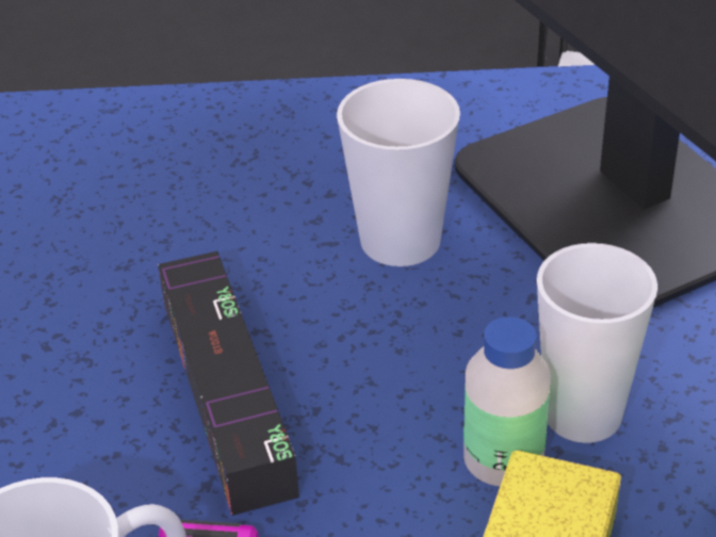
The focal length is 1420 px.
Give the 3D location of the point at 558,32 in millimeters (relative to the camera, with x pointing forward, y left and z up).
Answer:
(1046, -148, 175)

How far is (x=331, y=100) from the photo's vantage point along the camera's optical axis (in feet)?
3.869

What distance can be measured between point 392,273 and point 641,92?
8.49 inches

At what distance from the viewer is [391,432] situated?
0.899 meters

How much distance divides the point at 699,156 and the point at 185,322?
428 mm

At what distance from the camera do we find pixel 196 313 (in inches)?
36.59

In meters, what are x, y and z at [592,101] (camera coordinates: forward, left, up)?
(1.149, -0.191, 0.136)

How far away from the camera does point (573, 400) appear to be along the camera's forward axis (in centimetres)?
85.9

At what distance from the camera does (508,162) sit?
109.1 cm

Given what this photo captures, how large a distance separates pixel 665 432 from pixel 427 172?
233mm

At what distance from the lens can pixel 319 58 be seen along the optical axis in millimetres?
2654

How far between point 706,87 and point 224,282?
1.118ft

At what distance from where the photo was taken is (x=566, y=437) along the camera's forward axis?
88.8 cm

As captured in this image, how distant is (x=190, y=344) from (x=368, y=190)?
166 mm

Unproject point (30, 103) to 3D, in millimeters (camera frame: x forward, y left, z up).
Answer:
(1189, 273, 137)

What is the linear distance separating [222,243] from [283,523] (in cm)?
26.7

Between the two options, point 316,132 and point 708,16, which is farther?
point 316,132

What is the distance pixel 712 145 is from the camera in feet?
3.030

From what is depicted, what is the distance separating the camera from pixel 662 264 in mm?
996
